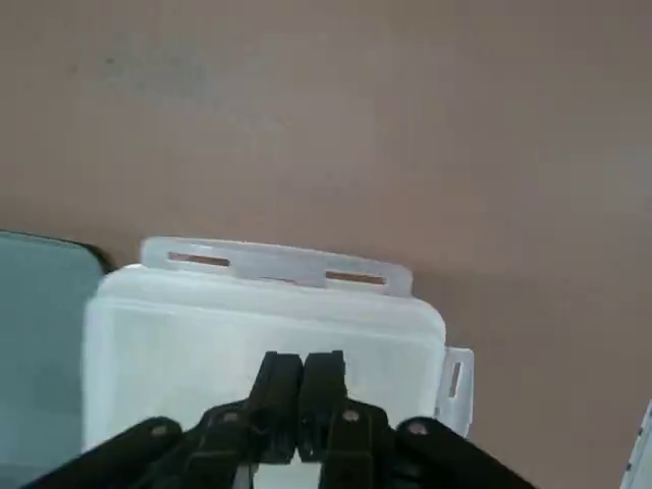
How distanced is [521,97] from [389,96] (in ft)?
0.371

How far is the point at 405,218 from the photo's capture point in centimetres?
35.1

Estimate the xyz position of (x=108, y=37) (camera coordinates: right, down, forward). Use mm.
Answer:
(-185, -178, 328)

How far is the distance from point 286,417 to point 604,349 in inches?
14.97

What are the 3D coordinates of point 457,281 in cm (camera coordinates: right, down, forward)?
(11.8, 3.0, 36.0)

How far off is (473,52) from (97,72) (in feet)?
1.047

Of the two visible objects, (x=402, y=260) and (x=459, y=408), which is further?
(x=402, y=260)

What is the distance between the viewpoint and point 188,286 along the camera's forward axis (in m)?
0.234

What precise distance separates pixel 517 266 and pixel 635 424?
0.202 meters

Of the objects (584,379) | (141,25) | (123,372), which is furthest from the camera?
(584,379)

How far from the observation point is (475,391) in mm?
376

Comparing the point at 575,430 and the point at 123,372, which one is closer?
the point at 123,372

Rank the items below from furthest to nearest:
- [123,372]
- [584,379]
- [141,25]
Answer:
[584,379] > [141,25] > [123,372]

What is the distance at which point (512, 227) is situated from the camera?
352mm

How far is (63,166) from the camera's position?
0.343m

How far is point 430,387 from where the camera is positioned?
0.232 m

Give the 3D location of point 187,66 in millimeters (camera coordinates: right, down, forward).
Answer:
(-120, -154, 332)

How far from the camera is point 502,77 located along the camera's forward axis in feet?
1.094

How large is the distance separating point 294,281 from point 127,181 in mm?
203

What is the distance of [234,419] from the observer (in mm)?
102

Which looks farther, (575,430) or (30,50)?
(575,430)

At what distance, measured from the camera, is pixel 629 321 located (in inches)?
14.39

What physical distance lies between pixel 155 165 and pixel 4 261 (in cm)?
16.1
